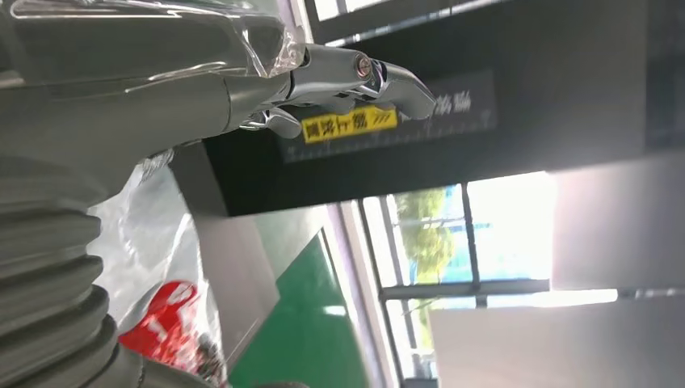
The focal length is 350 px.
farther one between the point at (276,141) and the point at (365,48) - The point at (276,141)
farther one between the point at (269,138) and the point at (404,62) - The point at (269,138)
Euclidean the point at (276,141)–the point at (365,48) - 4.3 inches
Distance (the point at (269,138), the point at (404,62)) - 5.1 inches
